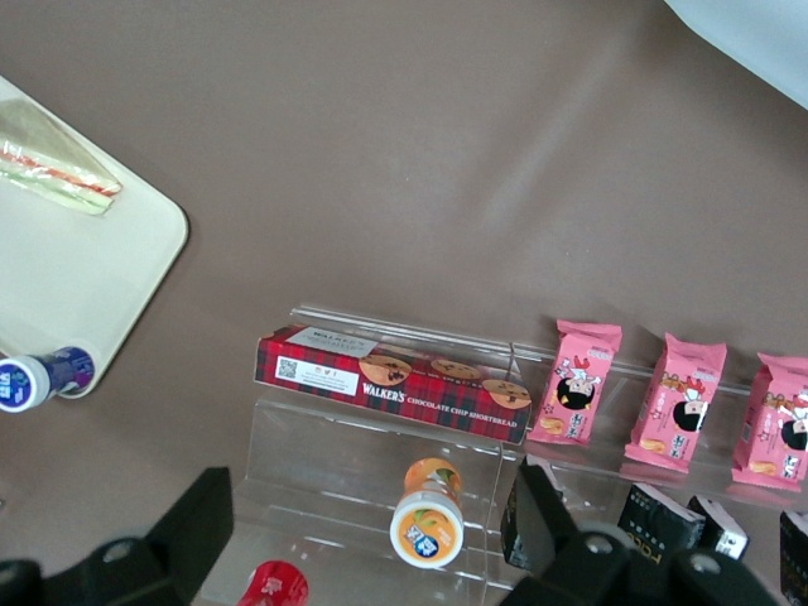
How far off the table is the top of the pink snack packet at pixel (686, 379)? around 7.1 cm
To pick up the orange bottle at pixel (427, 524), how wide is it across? around 4.9 cm
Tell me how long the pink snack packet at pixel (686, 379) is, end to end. around 11.8 cm
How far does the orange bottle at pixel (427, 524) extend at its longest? around 9.4 cm
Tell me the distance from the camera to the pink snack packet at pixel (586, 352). around 43.8 cm
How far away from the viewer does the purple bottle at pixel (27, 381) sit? around 48.3 cm
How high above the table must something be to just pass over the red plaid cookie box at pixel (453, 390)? around 11.5 cm
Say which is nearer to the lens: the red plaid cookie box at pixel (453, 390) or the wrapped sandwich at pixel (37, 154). the red plaid cookie box
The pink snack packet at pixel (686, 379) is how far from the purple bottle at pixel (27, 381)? around 63.3 cm
